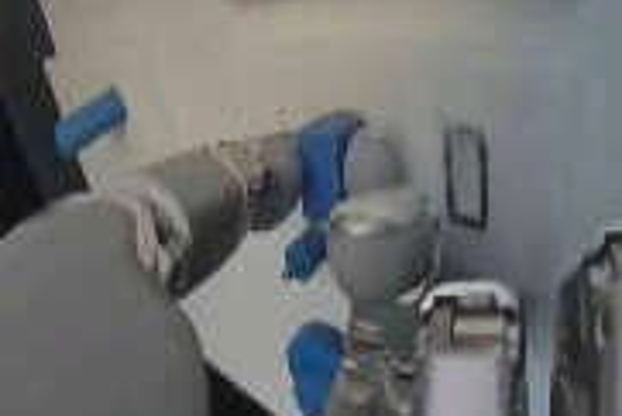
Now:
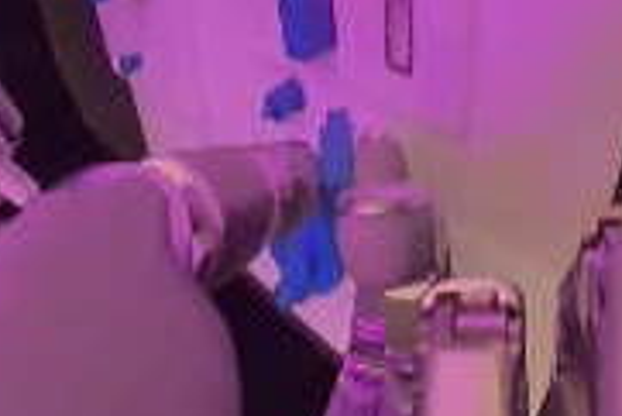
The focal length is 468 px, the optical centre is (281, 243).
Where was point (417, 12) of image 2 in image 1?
[494, 154]
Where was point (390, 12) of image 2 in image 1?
[451, 153]
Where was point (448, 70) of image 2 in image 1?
[536, 223]
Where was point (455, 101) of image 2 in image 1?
[545, 259]
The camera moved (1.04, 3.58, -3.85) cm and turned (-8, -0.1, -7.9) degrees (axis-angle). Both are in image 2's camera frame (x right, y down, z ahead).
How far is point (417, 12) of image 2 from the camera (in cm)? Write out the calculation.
In image 1: (494, 154)
Lens distortion: too large to triangulate
Depth by eye ≈ 14.4 cm
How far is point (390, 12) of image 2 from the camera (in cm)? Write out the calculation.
In image 1: (451, 153)
Lens distortion: too large to triangulate
Depth by eye ≈ 15.3 cm
